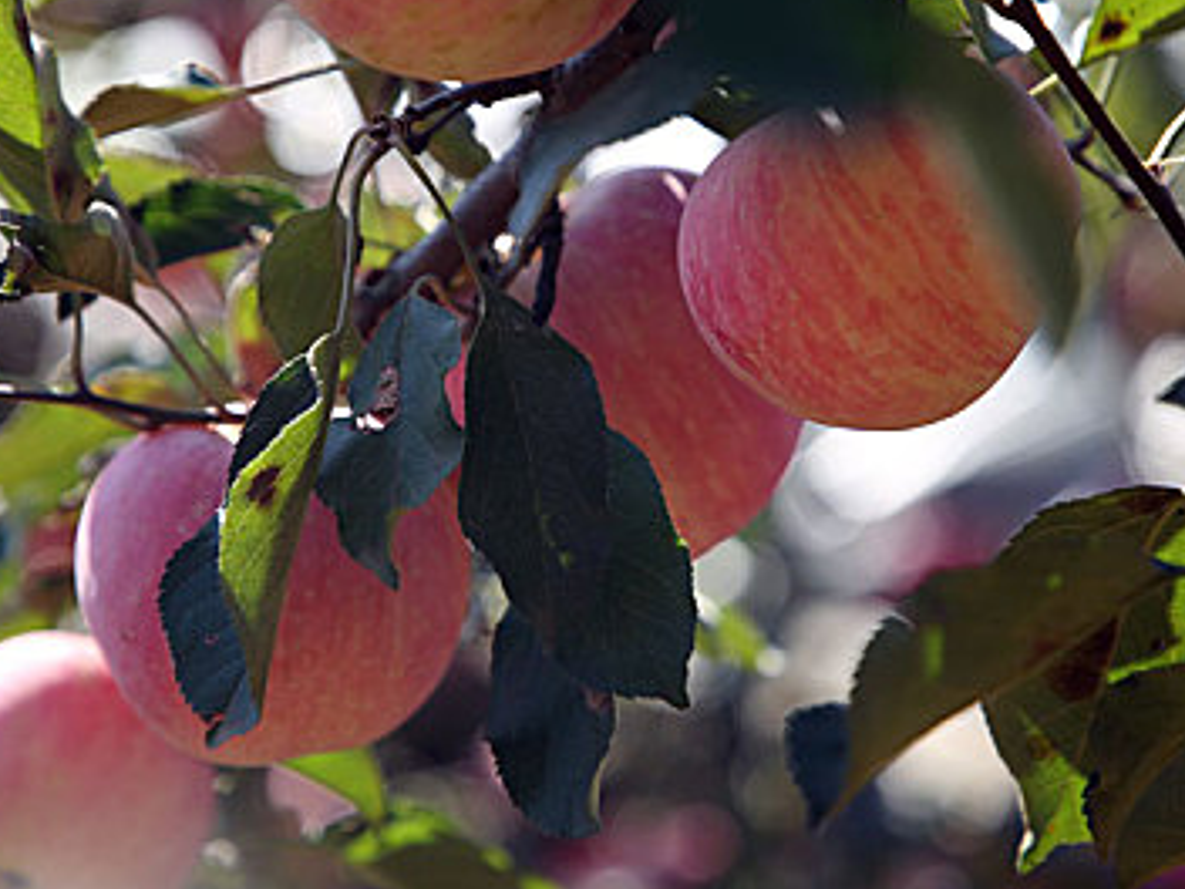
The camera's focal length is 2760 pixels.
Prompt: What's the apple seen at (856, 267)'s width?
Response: 2.8 inches

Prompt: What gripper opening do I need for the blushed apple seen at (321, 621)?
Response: 3.3 inches

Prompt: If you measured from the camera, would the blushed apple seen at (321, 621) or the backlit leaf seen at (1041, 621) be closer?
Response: the backlit leaf

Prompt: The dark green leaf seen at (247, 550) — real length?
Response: 3.1 inches

